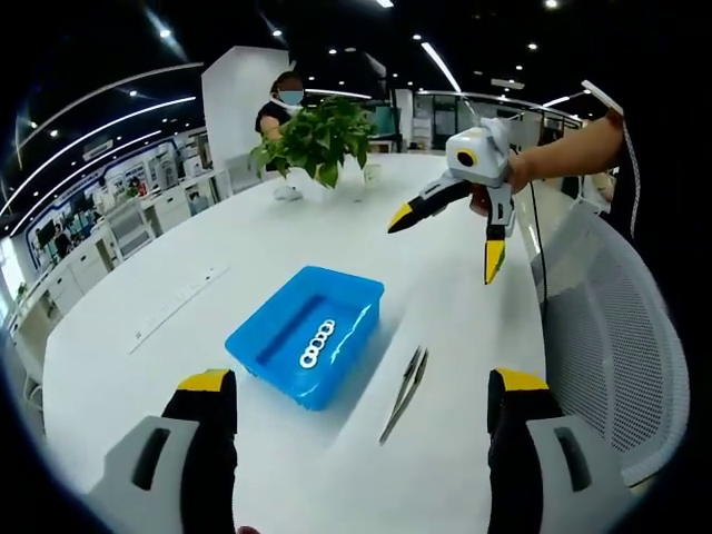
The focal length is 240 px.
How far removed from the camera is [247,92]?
268.9 cm

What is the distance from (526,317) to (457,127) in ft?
20.013

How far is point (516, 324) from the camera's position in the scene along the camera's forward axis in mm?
268

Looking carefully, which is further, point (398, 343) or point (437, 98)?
point (437, 98)

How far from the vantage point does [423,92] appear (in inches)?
174.16

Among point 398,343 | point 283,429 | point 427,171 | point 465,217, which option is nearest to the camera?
point 283,429

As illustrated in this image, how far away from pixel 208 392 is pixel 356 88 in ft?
17.507

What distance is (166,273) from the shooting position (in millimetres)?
450

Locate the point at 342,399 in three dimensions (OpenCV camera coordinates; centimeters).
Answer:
(-1.9, 13.6, 21.4)

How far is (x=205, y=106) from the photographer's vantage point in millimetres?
2592

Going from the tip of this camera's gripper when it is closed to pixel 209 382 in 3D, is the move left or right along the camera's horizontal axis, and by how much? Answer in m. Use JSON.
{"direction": "left", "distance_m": 0.071}

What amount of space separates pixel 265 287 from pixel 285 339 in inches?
5.31

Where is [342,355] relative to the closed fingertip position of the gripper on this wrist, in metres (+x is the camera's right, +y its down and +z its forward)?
(-0.022, 0.027, 0.102)

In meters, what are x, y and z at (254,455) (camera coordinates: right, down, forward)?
(-0.103, 0.182, 0.156)

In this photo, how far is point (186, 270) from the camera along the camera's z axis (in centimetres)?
44.9

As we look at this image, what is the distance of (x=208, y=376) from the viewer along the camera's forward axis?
8.3 centimetres

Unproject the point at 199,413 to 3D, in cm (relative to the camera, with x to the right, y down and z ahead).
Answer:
(-6.1, 5.5, 6.0)

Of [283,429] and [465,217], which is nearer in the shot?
[283,429]

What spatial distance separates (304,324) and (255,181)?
104.31 inches

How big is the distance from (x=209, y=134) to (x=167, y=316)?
4.087m

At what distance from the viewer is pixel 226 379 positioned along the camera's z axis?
85 mm

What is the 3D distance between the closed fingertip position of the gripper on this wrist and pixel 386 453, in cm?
12.0

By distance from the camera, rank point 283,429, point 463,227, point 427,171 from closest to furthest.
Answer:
point 283,429, point 463,227, point 427,171

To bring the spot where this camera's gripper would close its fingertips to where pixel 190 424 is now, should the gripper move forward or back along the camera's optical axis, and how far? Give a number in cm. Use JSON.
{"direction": "back", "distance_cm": 6.3}

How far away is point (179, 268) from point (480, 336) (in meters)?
0.643

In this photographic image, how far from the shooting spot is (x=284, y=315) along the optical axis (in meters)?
0.294

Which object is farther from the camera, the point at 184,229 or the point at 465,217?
the point at 184,229
